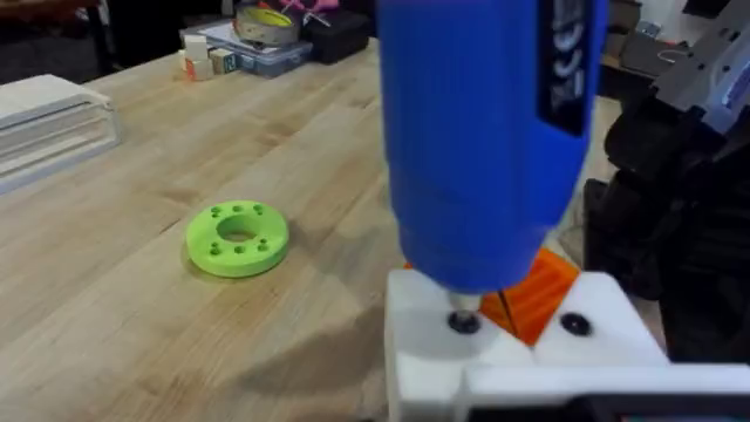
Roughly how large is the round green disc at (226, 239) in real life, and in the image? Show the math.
True size ~ 8.5 cm
Opposite edges: (185, 239), (287, 239)
Size in pixels = 287 - 185 = 102 px
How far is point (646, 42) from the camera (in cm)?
184.6
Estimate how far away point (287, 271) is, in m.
0.375
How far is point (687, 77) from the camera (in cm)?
35.6
